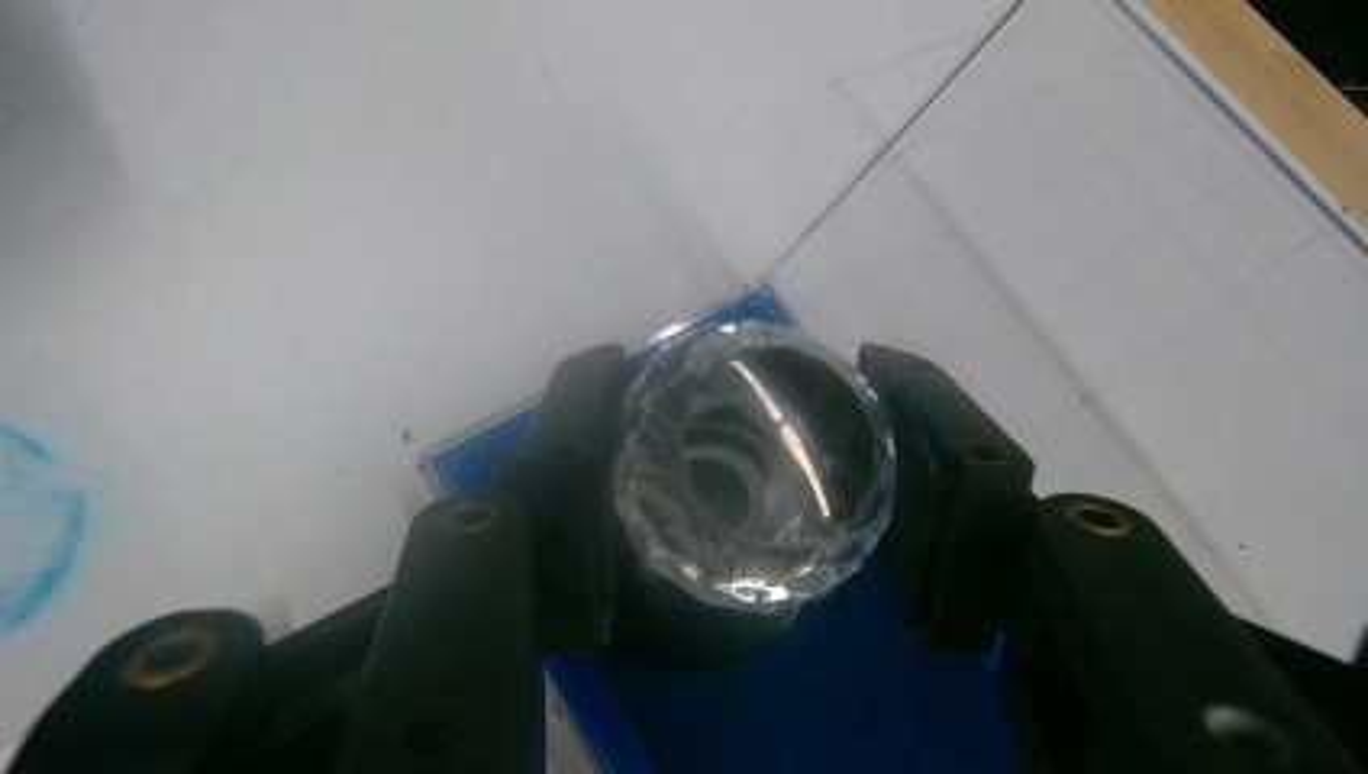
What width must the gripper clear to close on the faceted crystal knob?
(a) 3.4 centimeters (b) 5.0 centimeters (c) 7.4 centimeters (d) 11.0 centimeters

(a)

